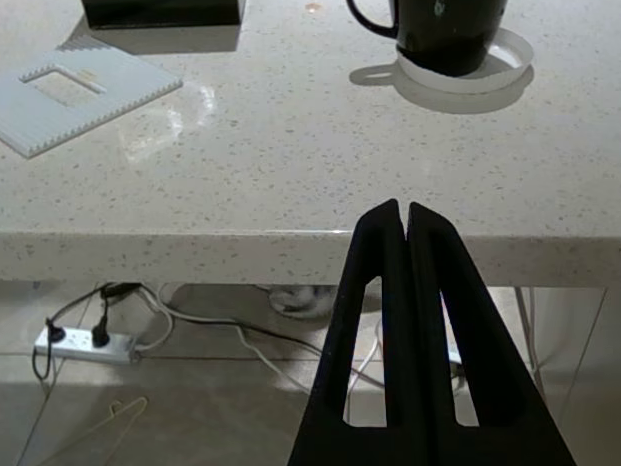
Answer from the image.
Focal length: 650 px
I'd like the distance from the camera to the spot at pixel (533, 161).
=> 41.8 cm
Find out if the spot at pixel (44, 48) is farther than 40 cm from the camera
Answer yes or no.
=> yes
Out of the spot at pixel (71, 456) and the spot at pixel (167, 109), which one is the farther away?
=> the spot at pixel (71, 456)
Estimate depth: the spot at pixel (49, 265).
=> 40.0 cm
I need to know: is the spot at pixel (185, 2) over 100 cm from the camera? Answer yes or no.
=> no
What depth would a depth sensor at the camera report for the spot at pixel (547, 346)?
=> 108.9 cm
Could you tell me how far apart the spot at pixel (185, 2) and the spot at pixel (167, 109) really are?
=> 14.9 cm
